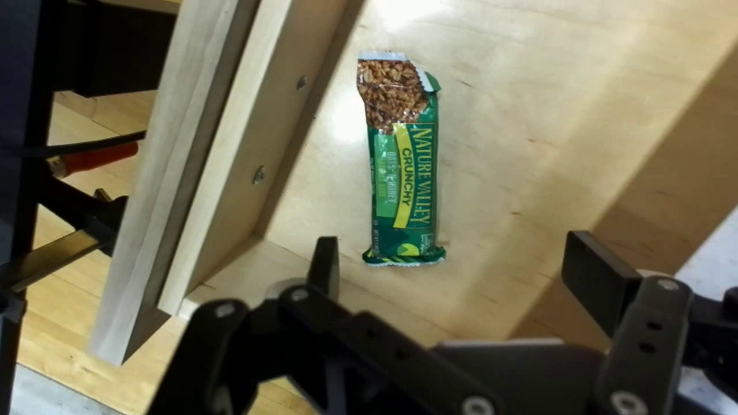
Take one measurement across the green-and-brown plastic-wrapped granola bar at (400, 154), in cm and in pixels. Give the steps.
True span ≈ 13.3 cm
Endpoints: (397, 53), (404, 266)
Apparent span = √((404 - 397)² + (266 - 53)²) = 213 px
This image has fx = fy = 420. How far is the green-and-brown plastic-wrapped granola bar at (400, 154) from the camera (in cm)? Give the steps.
Depth = focal length · true span / apparent span = 420 · 13.3 / 213 = 26.2 cm
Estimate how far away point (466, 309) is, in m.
0.305
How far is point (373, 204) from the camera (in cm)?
26.6
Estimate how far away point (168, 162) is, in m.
0.181
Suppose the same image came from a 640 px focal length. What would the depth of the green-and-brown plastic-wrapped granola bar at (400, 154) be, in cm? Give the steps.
Depth = focal length · true span / apparent span = 640 · 13.3 / 213 = 40.0 cm
